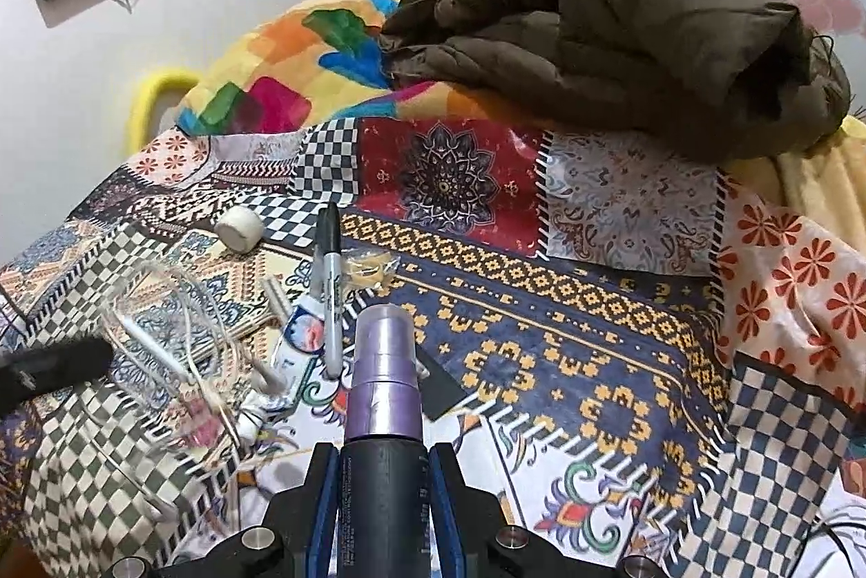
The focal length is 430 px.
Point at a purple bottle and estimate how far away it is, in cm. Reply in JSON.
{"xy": [383, 542], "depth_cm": 9.8}
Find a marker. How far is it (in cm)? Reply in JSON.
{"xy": [333, 264], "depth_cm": 27.4}
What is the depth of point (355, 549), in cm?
9.8
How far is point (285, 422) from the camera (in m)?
0.243
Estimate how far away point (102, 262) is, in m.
0.413
